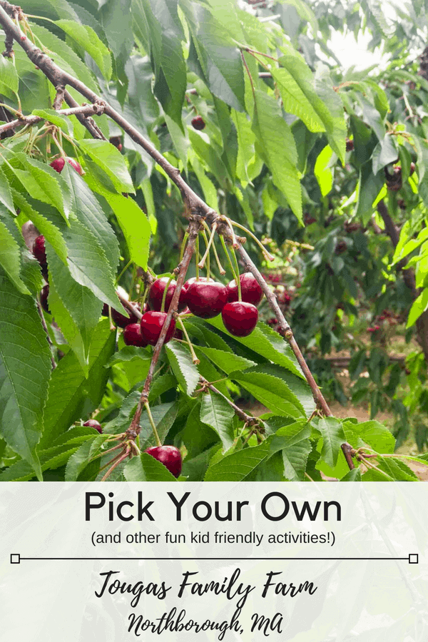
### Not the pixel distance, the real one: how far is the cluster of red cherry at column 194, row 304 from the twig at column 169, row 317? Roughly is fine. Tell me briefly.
4 centimetres or so.

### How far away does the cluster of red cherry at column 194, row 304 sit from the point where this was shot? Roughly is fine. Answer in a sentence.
It's roughly 57 centimetres from the lens.

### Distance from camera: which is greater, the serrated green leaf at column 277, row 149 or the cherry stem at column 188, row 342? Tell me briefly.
The serrated green leaf.

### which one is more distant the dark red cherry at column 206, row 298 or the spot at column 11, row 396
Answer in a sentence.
The dark red cherry at column 206, row 298 is further away.

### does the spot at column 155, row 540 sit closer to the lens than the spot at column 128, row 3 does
Yes.

